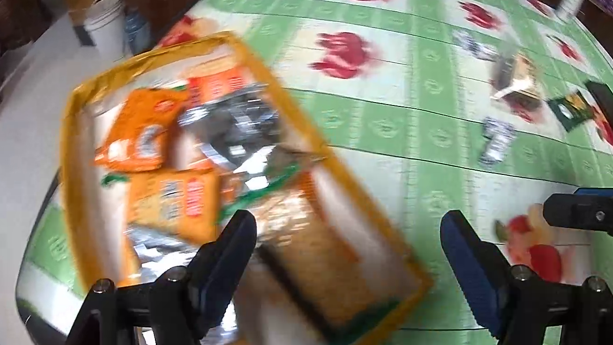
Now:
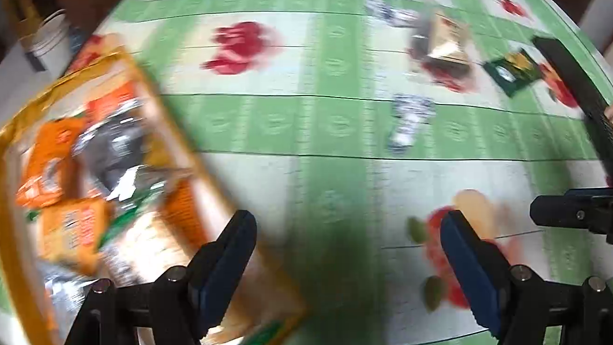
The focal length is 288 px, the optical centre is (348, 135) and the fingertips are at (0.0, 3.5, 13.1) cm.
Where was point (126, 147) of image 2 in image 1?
[254, 126]
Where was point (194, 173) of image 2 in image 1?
[325, 160]
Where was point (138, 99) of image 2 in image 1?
[258, 84]
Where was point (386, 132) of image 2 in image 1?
[477, 148]
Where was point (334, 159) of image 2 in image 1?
[438, 165]
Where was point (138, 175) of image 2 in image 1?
[273, 154]
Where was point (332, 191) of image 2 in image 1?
[437, 192]
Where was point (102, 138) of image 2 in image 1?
[226, 114]
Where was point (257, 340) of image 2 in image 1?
[375, 316]
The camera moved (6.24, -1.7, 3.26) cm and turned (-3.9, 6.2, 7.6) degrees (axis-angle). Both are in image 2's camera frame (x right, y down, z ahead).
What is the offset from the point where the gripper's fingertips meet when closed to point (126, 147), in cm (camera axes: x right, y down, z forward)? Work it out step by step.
In image 1: (254, 126)
Lens distortion: too large to triangulate
Estimated depth ≈ 14.9 cm
Right of the camera ≈ -14.8 cm
Down from the camera ≈ 0.8 cm
Offset = (right, down, depth) - fingertips = (-14.8, 0.8, 14.9) - (0.0, 3.5, 13.1) = (-14.8, -2.7, 1.8) cm
If I closed now, would that point be between the fingertips? no
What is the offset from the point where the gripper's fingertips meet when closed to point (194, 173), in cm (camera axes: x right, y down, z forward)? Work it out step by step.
In image 1: (325, 160)
Lens distortion: too large to triangulate
Estimated depth ≈ 16.6 cm
Right of the camera ≈ -10.0 cm
Down from the camera ≈ 2.4 cm
Offset = (right, down, depth) - fingertips = (-10.0, 2.4, 16.6) - (0.0, 3.5, 13.1) = (-10.0, -1.1, 3.5) cm
If I closed now, would that point be between the fingertips? no
